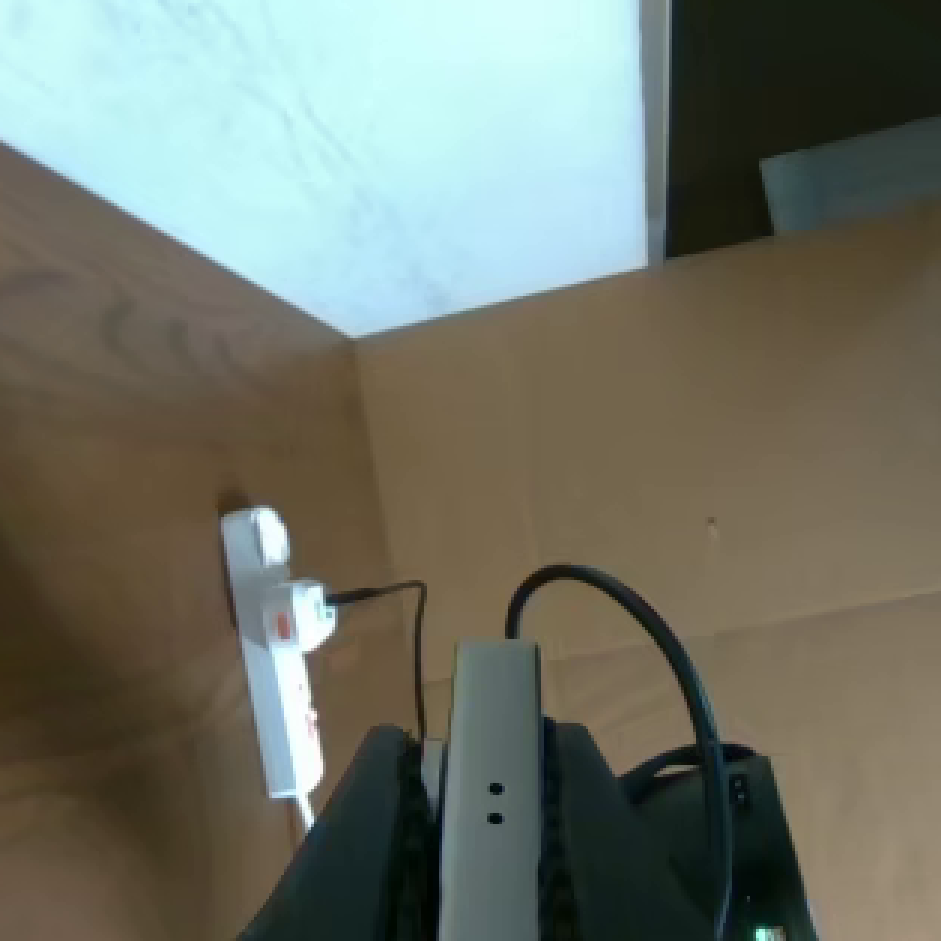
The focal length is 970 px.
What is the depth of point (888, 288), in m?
1.033
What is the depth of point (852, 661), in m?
1.011
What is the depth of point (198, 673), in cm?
62.9
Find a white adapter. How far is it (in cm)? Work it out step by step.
Pixel: (285, 616)
Edge pixels: (265, 509), (315, 782)
Size in pixels = √((315 − 265)² + (782 − 509)²) = 278 px
Physical size ≈ 20.3 cm
Distance from the camera = focal length × physical size ÷ size in pixels = 970 × 20.3 ÷ 278 = 70.8 cm
